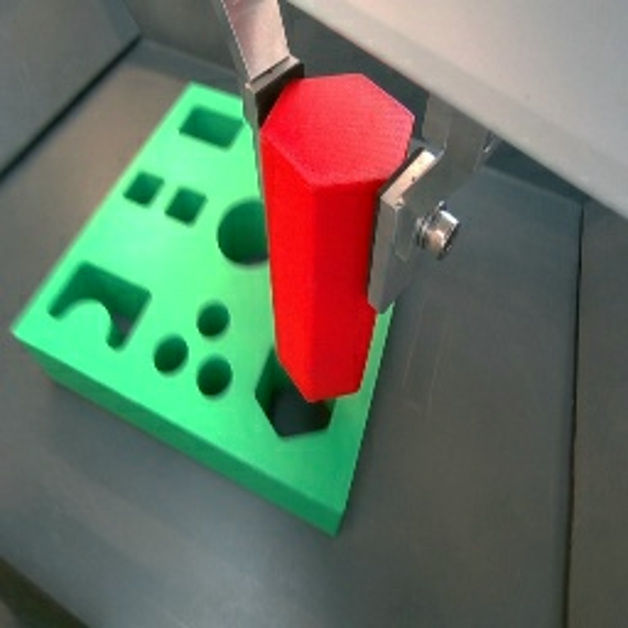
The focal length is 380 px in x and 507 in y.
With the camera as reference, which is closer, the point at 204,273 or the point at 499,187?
the point at 204,273

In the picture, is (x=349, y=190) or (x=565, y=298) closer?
(x=349, y=190)

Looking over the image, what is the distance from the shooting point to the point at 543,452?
272 mm

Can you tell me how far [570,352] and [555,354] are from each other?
0.01 m

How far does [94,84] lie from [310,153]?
0.45 m

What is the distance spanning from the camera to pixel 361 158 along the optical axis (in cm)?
11.5

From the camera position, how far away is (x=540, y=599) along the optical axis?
23.2cm

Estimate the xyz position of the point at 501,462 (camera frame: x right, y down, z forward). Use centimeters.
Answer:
(13.7, 7.9, 26.8)

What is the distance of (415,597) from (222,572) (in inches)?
4.69

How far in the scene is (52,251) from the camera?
0.34m

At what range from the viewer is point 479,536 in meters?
0.25

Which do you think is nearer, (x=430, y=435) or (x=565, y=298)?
(x=430, y=435)

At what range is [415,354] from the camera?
0.30 meters

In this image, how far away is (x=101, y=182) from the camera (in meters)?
0.38

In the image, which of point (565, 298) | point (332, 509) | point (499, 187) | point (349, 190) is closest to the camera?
point (349, 190)

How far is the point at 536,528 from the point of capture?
0.820ft

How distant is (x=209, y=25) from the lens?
439 millimetres

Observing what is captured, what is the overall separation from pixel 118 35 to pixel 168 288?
1.154 feet

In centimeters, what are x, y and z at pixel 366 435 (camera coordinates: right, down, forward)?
(4.3, 6.5, 27.4)

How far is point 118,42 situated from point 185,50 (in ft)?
0.27

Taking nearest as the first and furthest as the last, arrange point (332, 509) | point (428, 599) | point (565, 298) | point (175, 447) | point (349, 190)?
point (349, 190) → point (332, 509) → point (428, 599) → point (175, 447) → point (565, 298)

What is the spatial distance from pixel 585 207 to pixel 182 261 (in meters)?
0.38

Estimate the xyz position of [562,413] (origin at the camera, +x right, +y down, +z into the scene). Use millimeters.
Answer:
(193, 56, 286)
